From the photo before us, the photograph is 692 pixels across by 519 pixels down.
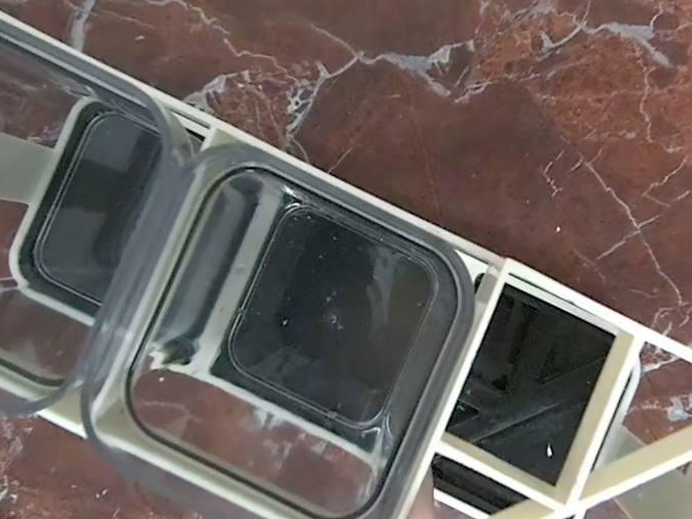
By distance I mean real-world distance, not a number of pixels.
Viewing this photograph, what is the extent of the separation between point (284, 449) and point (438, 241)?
140 mm

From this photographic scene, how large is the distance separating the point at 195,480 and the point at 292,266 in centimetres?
10.0

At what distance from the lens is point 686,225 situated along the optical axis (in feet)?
0.84

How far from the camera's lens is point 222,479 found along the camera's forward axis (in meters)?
0.18

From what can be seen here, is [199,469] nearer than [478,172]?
Yes

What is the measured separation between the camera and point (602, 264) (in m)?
0.26

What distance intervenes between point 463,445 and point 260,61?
6.83 inches

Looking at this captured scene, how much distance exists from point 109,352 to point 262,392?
8.7 cm

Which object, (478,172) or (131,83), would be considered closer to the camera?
(131,83)

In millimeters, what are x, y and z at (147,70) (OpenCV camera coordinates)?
(-76, -70, 278)

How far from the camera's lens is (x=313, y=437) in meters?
0.27

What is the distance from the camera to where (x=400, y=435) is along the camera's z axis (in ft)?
0.56

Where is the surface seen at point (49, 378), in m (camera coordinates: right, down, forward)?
(-0.072, 0.027, 0.179)

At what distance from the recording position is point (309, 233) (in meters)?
0.26

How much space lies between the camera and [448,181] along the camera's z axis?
0.27 metres

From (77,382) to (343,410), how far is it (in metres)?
0.10

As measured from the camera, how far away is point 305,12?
27.2 cm

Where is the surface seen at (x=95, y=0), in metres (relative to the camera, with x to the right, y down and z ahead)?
(-0.097, -0.097, 0.280)

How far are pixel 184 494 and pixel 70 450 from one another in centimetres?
13.4

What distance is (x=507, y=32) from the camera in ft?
0.86
